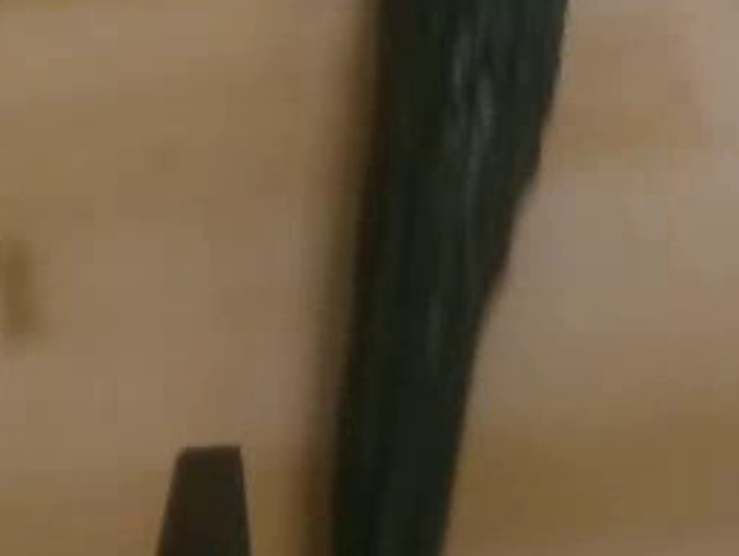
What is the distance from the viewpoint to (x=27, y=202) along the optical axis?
0.348m

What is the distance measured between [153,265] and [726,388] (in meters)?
0.113

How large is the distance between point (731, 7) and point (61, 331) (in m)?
0.149

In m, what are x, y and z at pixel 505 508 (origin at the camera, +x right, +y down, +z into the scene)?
(0.025, 0.043, 0.327)

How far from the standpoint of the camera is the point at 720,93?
0.346m

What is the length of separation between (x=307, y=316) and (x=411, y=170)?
0.038m

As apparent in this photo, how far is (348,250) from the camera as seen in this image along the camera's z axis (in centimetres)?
34.2

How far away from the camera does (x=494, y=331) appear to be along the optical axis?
334 millimetres

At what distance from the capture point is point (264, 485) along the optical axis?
333 millimetres

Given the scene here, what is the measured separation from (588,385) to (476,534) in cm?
3.5

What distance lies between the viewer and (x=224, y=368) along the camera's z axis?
1.112ft

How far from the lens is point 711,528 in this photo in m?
0.327

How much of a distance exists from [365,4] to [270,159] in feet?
0.125

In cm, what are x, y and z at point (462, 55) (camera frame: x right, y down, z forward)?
(1.8, -4.2, 32.5)

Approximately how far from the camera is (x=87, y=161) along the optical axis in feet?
1.145

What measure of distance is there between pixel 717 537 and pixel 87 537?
0.118 metres

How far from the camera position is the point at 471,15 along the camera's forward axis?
12.83 inches

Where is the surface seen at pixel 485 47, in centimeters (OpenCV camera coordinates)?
(2.2, -4.4, 32.6)
